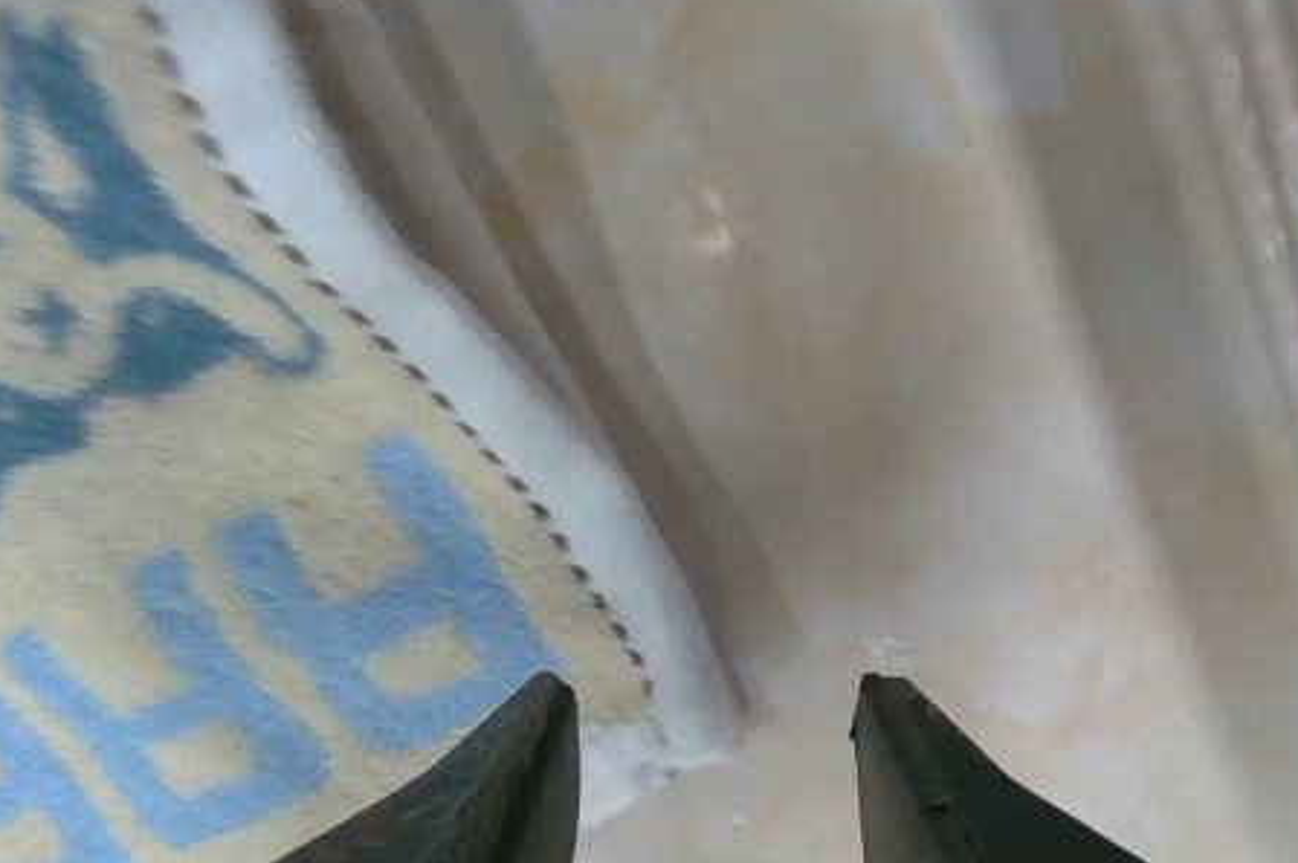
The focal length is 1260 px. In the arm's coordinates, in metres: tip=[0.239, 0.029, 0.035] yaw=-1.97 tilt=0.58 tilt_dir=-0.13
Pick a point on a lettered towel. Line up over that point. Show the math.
Lettered towel: pixel (76, 516)
Where the gripper would land: (759, 618)
Offset right in the picture: about -0.102 m
Offset up in the picture: about 0.009 m
Picture right, in the arm's axes = (cos(yaw), sin(yaw)) = (cos(-1.97), sin(-1.97)) = (-0.389, -0.921)
Picture up, in the arm's axes = (-sin(yaw), cos(yaw)) = (0.921, -0.389)
Move = offset right * picture right + offset up * picture up = -0.102 * (-0.389, -0.921) + 0.009 * (0.921, -0.389) = (0.048, 0.090) m
Target = tip + move = (0.239, 0.029) + (0.048, 0.090) = (0.287, 0.119) m
Distance to move = sqrt(0.048^2 + 0.090^2) = 0.102 m
Lined up before moving (within 0.02 m)? 0.102 >= 0.02, so no
